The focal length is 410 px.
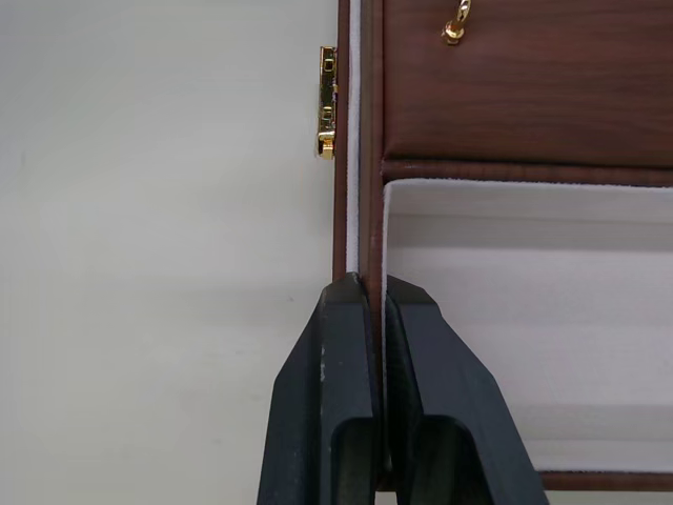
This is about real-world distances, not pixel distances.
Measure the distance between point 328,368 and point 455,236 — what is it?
58 millimetres

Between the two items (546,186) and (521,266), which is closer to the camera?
(546,186)

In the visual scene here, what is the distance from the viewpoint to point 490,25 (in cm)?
8.3

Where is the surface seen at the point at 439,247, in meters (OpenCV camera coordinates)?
(0.027, -0.001, 0.108)

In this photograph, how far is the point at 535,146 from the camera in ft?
0.26

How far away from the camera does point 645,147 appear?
82mm

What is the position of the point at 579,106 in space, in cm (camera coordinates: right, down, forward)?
(4.9, -2.9, 8.1)

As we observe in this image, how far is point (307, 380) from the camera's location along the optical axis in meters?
0.07

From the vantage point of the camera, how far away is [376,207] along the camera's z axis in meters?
0.08

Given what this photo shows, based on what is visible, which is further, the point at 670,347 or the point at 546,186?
the point at 670,347

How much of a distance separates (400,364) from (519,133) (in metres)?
0.05

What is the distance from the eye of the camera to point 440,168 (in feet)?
0.26

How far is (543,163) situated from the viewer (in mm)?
81

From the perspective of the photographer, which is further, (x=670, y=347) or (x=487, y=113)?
(x=670, y=347)

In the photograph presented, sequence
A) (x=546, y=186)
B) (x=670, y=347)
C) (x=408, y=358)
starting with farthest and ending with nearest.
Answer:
(x=670, y=347) → (x=546, y=186) → (x=408, y=358)

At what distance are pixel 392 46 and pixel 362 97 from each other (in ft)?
0.04

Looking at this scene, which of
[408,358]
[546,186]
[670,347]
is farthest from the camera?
[670,347]

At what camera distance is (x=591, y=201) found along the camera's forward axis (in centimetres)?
9.5

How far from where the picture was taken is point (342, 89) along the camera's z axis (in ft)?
0.40

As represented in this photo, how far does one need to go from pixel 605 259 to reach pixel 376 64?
83mm

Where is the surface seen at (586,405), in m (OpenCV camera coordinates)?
(0.063, 0.039, 0.102)

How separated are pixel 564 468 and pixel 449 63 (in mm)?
88
